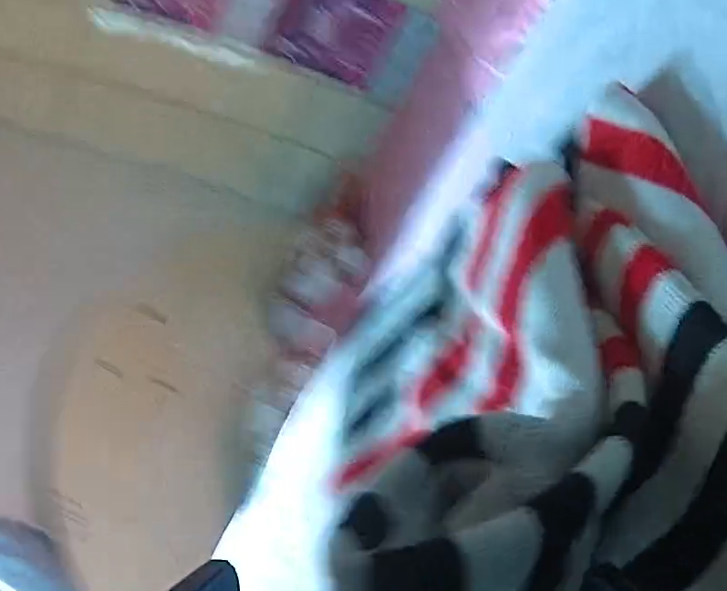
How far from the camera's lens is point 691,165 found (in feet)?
0.722

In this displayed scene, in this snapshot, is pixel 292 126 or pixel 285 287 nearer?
pixel 285 287

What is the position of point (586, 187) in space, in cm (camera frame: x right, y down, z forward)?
(8.4, -4.4, 25.0)

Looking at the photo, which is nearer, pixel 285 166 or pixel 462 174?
pixel 462 174

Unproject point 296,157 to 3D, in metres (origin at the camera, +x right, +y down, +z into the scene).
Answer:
(-0.274, -0.570, 2.750)

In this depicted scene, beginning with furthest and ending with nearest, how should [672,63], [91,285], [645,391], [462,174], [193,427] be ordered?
1. [91,285]
2. [193,427]
3. [462,174]
4. [672,63]
5. [645,391]

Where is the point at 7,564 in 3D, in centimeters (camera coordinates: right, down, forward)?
(-76.2, 52.5, 120.9)

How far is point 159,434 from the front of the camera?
5.506 feet

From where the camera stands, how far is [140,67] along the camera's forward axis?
249.8 centimetres

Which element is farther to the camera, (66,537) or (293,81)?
(293,81)

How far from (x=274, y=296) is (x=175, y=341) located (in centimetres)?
44.9

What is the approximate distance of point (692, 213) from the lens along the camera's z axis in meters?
0.201

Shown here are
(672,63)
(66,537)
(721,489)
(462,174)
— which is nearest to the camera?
(721,489)

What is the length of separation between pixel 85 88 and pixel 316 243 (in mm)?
1371

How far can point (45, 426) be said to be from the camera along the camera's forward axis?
1.627 metres

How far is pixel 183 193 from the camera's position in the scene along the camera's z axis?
2.654 m

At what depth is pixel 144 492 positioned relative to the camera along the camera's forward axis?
1.527 metres

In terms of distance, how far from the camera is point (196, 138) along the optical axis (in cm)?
268.2

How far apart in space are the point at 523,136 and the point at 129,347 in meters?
1.702

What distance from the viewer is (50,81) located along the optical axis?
8.178 ft

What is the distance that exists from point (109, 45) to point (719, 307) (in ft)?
8.893

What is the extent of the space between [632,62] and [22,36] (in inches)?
108.23

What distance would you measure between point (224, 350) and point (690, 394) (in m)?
1.924
